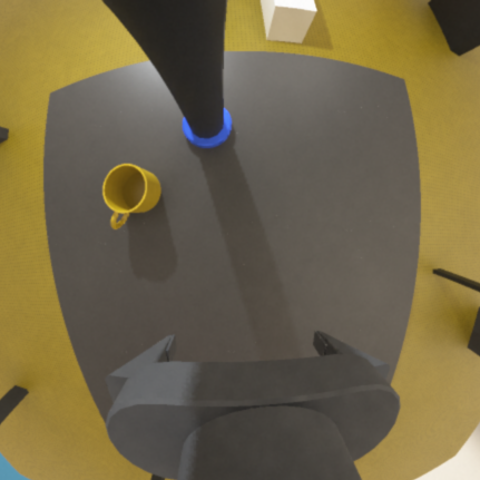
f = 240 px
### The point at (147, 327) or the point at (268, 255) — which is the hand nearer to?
the point at (268, 255)

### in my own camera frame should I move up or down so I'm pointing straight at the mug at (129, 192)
up

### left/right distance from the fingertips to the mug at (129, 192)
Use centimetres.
20.2 cm to the left

